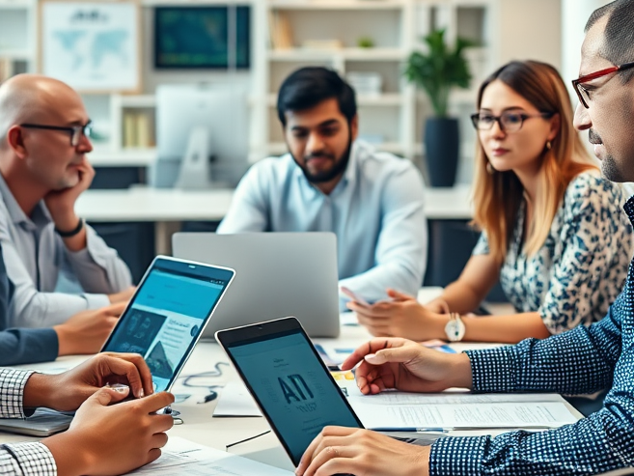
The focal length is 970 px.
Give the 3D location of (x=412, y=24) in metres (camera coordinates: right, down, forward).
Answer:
(0.75, -1.67, 7.65)

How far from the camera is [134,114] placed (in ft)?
25.5

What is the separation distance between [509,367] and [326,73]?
157cm

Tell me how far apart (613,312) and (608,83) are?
44 centimetres

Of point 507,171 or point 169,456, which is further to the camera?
point 507,171

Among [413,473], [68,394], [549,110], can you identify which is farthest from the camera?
[549,110]

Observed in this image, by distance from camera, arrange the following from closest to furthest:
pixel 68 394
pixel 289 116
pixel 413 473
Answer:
pixel 413 473
pixel 68 394
pixel 289 116

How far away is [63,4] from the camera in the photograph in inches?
296

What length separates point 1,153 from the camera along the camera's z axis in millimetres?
2444

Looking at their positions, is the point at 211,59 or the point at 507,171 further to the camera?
the point at 211,59

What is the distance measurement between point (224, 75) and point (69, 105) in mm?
5466

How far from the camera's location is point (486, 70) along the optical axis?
7876mm

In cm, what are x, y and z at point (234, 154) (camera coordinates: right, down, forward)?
(-52, -53, 605)

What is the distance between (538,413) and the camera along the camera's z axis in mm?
1520

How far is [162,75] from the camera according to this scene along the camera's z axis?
7.83 m

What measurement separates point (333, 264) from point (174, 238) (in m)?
0.34

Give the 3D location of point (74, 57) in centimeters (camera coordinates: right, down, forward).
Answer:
(-193, -144, 759)

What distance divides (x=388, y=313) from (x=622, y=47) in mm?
859

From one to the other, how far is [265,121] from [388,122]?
3.49 feet

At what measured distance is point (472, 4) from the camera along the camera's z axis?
765 cm

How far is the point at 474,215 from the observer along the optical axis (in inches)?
102

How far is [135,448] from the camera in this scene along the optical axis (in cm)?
121

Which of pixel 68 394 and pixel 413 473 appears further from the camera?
pixel 68 394
